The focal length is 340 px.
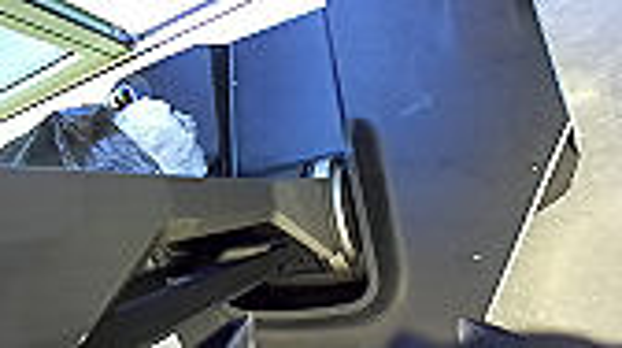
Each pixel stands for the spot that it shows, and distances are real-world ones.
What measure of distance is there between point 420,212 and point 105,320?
12.06 inches

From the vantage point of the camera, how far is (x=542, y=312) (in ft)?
1.888

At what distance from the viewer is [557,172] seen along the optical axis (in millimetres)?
371

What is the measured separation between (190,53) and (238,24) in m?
0.286

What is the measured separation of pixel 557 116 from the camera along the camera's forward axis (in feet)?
1.119

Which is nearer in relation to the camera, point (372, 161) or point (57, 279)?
point (57, 279)

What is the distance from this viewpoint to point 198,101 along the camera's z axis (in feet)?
1.666

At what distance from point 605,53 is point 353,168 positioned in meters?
0.539

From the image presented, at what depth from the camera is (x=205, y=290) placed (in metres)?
0.203

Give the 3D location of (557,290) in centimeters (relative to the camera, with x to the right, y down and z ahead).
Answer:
(43.3, 20.4, 58.5)

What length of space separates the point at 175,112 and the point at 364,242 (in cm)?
25.6

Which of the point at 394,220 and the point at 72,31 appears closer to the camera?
the point at 394,220

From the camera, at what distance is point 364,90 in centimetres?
41.0

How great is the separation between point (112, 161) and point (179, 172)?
7.0 centimetres

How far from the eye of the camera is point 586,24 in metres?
0.585

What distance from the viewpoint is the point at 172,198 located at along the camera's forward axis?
0.185m

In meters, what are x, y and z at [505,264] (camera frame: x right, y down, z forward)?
(0.194, 0.090, 0.332)

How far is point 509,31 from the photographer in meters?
0.365

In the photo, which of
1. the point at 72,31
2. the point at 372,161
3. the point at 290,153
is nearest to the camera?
the point at 372,161

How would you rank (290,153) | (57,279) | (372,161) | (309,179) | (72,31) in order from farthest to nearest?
(72,31) → (290,153) → (372,161) → (309,179) → (57,279)

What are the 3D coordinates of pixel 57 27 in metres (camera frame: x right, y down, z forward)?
(-0.580, -0.338, 0.767)

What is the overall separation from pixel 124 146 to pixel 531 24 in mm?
465

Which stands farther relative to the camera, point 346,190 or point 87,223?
point 346,190
